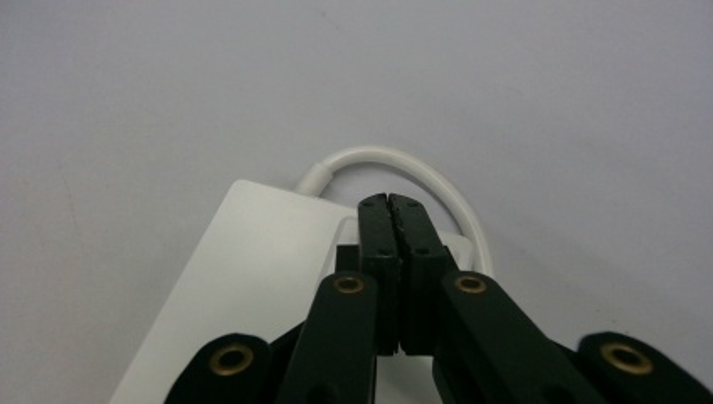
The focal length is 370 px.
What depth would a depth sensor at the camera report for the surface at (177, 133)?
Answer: 17.1 cm.
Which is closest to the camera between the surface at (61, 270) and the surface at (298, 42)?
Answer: The surface at (61, 270).
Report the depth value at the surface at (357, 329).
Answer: 5.9 cm.
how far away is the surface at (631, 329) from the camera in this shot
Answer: 12.2 cm.
